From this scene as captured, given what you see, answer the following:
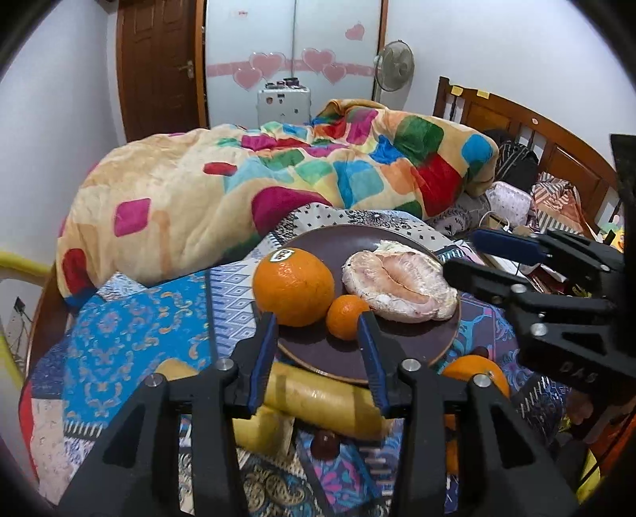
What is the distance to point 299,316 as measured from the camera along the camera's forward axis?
179mm

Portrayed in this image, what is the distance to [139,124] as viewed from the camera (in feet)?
5.533

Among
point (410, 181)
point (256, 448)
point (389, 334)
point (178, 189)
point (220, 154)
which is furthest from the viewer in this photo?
point (220, 154)

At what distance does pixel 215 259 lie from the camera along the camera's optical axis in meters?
0.398

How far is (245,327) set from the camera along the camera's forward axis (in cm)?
20.8

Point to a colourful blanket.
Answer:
(278, 175)

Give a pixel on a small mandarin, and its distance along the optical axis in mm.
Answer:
[346,316], 178 mm

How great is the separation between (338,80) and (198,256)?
1992mm

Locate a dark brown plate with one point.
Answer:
(409, 346)

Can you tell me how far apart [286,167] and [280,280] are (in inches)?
17.82

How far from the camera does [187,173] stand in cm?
46.9

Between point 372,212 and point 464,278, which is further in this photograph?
point 372,212

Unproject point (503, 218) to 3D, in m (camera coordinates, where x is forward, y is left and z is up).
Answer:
(0.728, -0.703, 0.145)

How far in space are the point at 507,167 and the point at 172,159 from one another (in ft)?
4.087

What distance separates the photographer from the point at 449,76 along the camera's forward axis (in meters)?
1.116

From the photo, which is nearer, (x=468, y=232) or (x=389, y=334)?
(x=389, y=334)

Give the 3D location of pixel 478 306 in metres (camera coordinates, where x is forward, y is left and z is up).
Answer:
(0.226, -0.178, -0.056)

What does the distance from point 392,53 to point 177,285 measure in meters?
1.834

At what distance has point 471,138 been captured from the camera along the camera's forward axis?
49.7cm

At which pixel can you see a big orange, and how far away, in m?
[293, 286], 0.174 m

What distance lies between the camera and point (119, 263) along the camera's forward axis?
362 millimetres

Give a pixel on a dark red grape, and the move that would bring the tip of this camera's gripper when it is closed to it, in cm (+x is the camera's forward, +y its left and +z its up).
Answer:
[324, 441], offset (-0.5, -0.4, -8.6)
